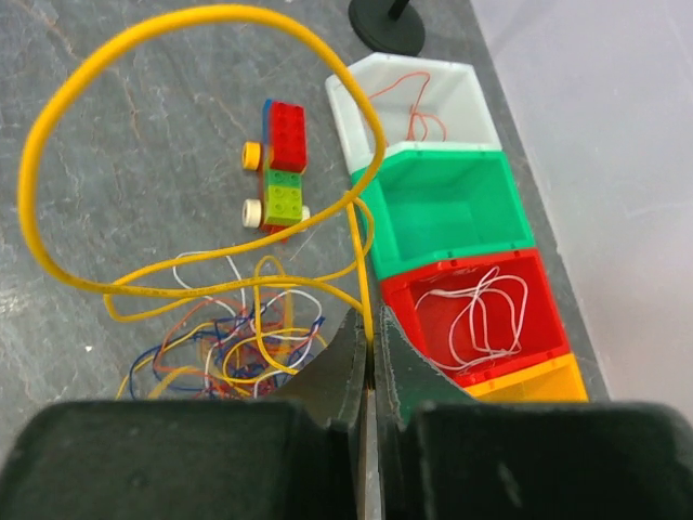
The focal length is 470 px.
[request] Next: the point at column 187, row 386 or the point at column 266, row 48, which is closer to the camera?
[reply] The point at column 187, row 386.
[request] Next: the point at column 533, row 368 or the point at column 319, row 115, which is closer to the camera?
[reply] The point at column 533, row 368.
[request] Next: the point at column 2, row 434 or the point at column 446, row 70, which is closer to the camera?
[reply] The point at column 2, row 434.
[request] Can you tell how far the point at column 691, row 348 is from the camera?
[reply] About 50.8 centimetres.
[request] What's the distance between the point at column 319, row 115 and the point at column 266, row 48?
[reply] About 10.0 centimetres.
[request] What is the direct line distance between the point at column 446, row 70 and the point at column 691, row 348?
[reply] About 43.1 centimetres.
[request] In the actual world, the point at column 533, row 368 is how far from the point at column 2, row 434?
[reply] About 44.7 centimetres.
